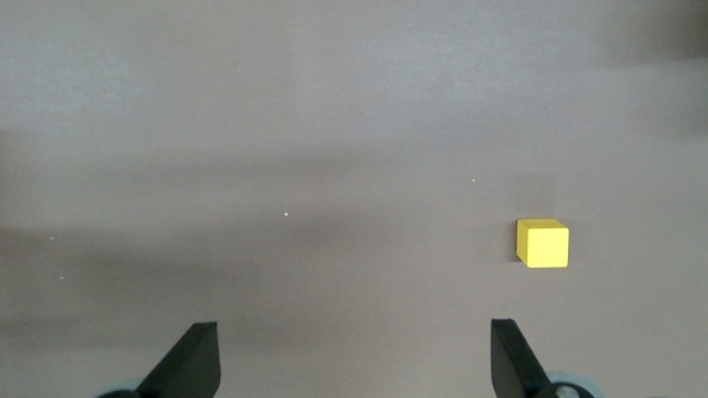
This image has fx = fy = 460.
(1) Left or right of the gripper: the block at (543, 237)? Tell me briefly.
Solution: Right for the block at (543, 237).
(2) Find the depth of the block at (543, 237). [millimeters] Tell me briefly.
Solution: I'd say 559 mm.
